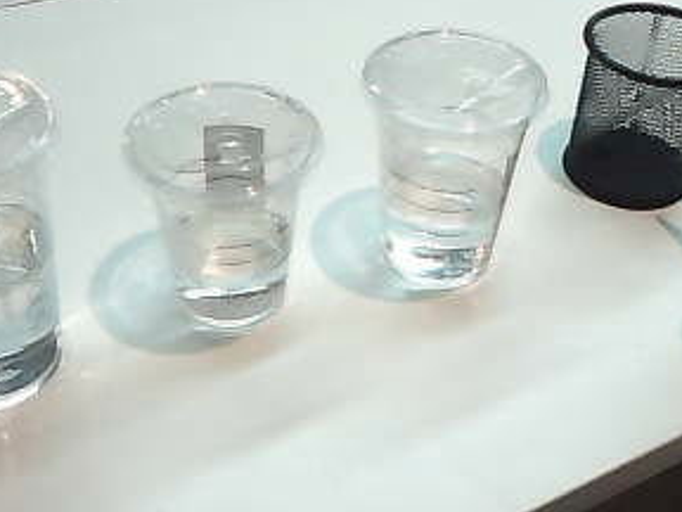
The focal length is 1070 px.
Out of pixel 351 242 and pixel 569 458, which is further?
pixel 351 242

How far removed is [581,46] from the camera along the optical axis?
31.90 inches

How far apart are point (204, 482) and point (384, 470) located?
0.277 feet

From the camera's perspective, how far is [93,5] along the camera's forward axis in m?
0.831

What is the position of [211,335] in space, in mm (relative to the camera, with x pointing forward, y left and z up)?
(582, 68, -42)

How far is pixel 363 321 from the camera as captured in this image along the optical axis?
1.942 ft

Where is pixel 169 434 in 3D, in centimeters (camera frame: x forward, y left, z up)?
(53.4, 8.2, -8.6)

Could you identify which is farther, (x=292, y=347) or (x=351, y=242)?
(x=351, y=242)

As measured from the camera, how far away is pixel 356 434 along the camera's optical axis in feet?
1.757

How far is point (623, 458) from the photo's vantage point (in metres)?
0.527

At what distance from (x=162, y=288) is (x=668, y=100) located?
0.310 m

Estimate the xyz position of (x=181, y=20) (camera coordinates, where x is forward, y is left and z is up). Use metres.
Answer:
(0.820, 0.121, 0.179)

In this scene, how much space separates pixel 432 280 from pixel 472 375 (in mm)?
65

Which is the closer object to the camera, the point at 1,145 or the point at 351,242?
the point at 1,145

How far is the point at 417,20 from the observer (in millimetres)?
832

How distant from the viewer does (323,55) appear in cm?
78.9

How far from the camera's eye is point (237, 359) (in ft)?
1.869

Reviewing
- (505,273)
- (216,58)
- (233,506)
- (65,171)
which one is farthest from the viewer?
(216,58)

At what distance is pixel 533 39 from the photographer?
817 millimetres

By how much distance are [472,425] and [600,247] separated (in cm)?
16.1

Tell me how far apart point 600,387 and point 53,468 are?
27.3 cm

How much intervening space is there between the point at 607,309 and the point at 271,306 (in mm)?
189

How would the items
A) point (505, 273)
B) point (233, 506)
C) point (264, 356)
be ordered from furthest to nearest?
point (505, 273)
point (264, 356)
point (233, 506)
